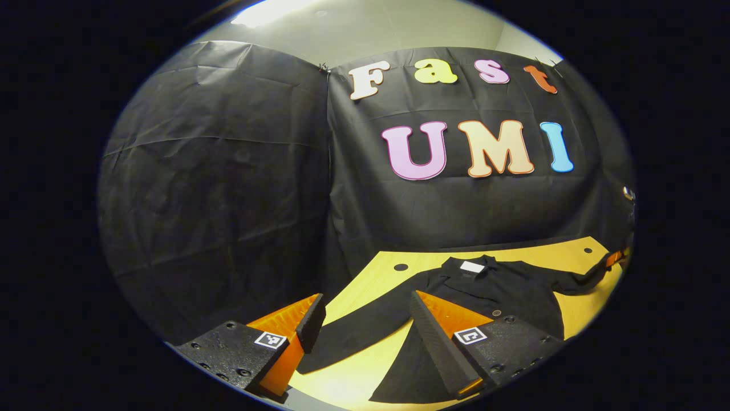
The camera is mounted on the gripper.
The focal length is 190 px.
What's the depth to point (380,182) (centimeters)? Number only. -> 87.1
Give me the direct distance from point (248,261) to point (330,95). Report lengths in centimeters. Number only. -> 116.8
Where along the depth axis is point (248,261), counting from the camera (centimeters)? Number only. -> 47.3
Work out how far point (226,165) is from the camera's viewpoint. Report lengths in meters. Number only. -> 0.437
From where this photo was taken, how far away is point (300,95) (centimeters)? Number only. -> 75.0
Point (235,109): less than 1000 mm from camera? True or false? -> true
